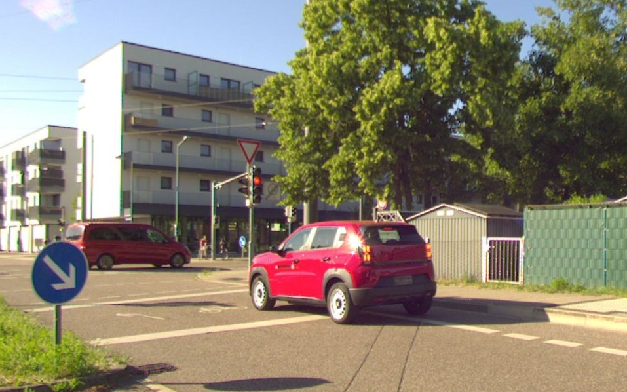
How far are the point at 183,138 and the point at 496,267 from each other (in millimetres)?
44740

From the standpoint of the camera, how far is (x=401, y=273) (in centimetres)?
989

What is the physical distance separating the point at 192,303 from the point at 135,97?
43.8 metres

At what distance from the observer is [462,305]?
36.8ft

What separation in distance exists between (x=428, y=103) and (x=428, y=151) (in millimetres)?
2003

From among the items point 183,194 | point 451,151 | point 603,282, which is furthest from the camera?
point 183,194

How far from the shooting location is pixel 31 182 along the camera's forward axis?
2982 inches

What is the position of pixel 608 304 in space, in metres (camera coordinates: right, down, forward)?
(4.53, 1.63, 9.45)

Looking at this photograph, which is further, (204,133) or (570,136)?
(204,133)

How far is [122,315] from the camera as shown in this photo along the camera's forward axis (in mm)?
11701

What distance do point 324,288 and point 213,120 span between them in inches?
1939

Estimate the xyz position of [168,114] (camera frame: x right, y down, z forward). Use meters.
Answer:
(-11.46, -6.38, 56.25)

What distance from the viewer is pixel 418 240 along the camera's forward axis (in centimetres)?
1022

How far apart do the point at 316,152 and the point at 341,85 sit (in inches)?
92.5

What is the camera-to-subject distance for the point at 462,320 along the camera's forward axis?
9.72 metres

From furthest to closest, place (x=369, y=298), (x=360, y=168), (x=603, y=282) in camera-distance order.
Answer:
(x=360, y=168), (x=603, y=282), (x=369, y=298)

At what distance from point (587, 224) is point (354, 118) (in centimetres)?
964

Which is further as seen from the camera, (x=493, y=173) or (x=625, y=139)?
(x=493, y=173)

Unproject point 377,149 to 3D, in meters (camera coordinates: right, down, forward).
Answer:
(1.80, -1.26, 18.36)

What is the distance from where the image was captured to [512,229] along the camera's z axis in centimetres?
1547

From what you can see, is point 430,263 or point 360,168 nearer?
point 430,263

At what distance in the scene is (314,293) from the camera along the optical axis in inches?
414

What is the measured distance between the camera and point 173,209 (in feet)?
177
